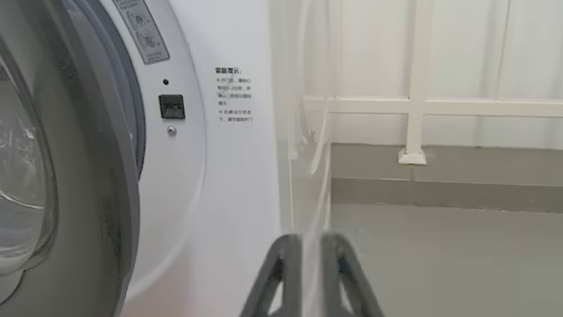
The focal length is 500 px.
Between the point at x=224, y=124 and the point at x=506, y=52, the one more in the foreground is the point at x=224, y=124.
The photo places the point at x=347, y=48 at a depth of 1.47m.
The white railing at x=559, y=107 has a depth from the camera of 1.31m.
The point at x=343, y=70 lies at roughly 1.49m from the camera.
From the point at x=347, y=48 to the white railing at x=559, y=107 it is 0.59m.
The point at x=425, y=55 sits 1.32m from the camera.
